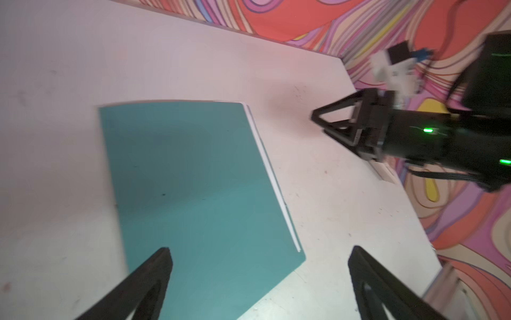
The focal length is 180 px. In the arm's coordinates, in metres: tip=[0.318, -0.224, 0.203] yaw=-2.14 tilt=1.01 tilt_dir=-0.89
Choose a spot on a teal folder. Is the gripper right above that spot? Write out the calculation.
Teal folder: at (199, 199)
Spot straight below the gripper: (192, 256)
Gap right in the picture: about -0.001 m
Gap up in the picture: about 0.073 m
Picture right, in the arm's axes = (cos(yaw), sin(yaw)) = (cos(-2.14), sin(-2.14)) = (-0.539, -0.842)
Picture up, in the arm's axes = (-sin(yaw), cos(yaw)) = (0.842, -0.539)
Move = gap right * picture right + gap up * picture up = -0.001 * (-0.539, -0.842) + 0.073 * (0.842, -0.539) = (0.062, -0.039) m
Goal = tip + move = (0.318, -0.224) + (0.062, -0.039) = (0.380, -0.263) m
Length of the move = sqrt(0.062^2 + (-0.039)^2) = 0.073 m
Lined up (within 0.02 m)? 0.073 >= 0.02, so no
